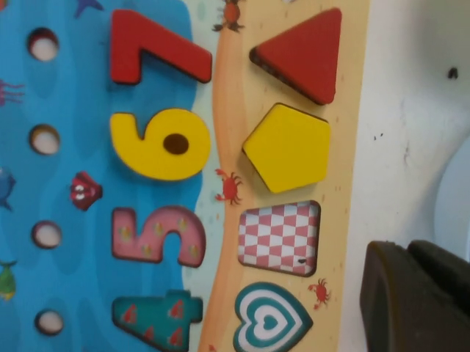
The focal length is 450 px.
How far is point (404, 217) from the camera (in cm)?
19.7
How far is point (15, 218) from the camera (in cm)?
18.5
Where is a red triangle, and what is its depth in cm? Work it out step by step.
Pixel: (301, 56)
Opposite edges: (291, 27), (330, 102)
Size in pixels = √((330 − 291)² + (102 − 27)²) = 85 px
Real size ≈ 3.2 cm
Depth = focal length × real size ÷ size in pixels = 450 × 3.2 ÷ 85 = 16.9 cm
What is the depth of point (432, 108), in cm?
18.8
